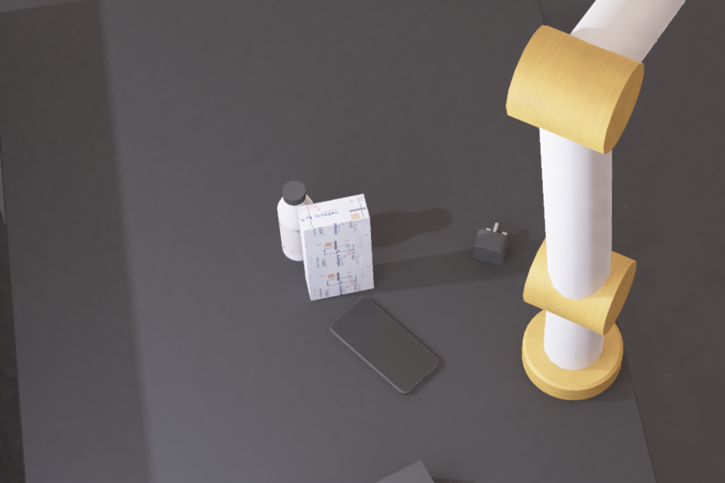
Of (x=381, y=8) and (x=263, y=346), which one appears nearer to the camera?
(x=263, y=346)

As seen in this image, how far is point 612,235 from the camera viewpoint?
372.4 centimetres

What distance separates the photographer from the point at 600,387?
2.675 metres

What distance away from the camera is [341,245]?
267.7 centimetres

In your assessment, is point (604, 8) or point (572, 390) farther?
point (572, 390)

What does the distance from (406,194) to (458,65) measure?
225 mm

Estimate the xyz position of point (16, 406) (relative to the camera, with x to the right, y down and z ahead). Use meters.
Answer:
(-0.543, 0.259, 3.326)

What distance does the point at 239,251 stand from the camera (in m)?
2.821

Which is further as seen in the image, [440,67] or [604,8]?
[440,67]

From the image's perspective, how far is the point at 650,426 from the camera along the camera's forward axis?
11.580ft

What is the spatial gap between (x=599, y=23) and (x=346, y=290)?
0.761m

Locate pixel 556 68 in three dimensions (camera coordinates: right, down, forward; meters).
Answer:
(0.188, -0.168, 2.061)

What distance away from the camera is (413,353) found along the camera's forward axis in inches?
107.22

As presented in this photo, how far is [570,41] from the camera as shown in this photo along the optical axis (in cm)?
208.0

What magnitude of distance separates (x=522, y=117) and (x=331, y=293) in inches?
28.65

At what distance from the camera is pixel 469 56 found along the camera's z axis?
297.4 centimetres

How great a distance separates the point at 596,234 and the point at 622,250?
4.501ft
